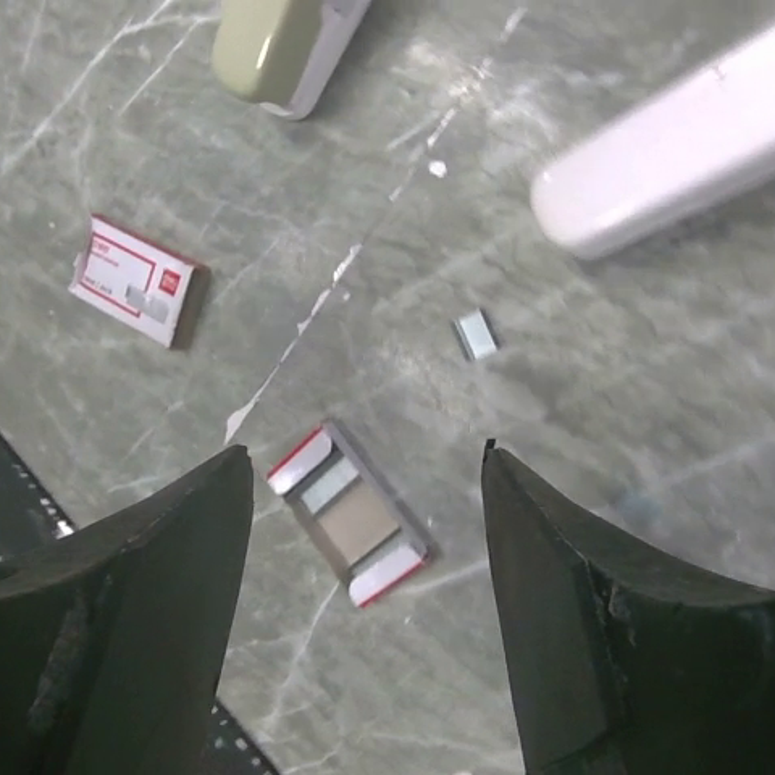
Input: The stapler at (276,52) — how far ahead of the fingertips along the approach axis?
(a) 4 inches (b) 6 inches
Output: (b) 6 inches
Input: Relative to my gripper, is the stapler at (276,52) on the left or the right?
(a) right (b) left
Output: (b) left
